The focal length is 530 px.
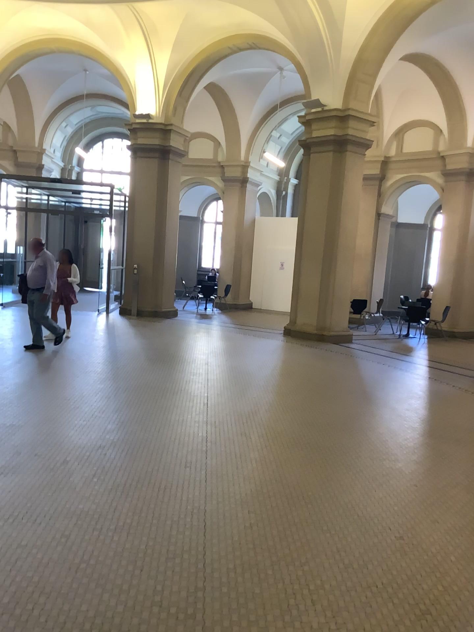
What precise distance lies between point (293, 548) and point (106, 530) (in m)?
1.06

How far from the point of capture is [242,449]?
14.3 feet

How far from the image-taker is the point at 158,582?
254 centimetres

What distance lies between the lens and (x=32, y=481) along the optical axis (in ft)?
11.6

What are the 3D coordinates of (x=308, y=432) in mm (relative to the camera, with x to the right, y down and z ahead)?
(675, 1144, 4887)

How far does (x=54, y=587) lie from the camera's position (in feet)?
8.05

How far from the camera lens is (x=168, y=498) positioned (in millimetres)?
3416

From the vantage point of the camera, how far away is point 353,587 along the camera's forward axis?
2.61 m

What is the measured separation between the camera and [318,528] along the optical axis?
315cm

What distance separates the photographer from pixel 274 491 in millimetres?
3615

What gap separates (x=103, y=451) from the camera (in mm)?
4129

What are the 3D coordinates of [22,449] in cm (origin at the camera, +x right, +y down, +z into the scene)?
(-165, 108, 405)

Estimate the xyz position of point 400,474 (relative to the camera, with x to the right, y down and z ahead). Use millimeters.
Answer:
(1273, 1282, 4082)

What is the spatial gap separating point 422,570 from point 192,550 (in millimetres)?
1233
